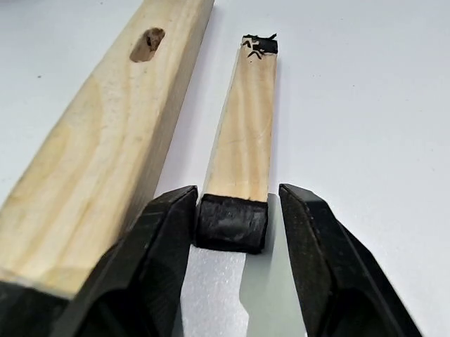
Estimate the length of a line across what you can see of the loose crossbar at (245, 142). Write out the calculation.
Actual size ≈ 2.8 cm
Edges: (214, 140), (271, 144)
Size in pixels = √((271 − 214)² + (144 − 140)²) = 57 px
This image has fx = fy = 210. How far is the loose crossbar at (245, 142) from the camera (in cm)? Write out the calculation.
Distance = focal length × actual size ÷ size in pixels = 210 × 2.8 ÷ 57 = 10.3 cm
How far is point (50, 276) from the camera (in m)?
0.07
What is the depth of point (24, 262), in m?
0.07
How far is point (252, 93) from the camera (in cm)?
11.8
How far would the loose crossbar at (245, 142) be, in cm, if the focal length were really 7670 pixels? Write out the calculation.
Distance = focal length × actual size ÷ size in pixels = 7670 × 2.8 ÷ 57 = 376.8 cm
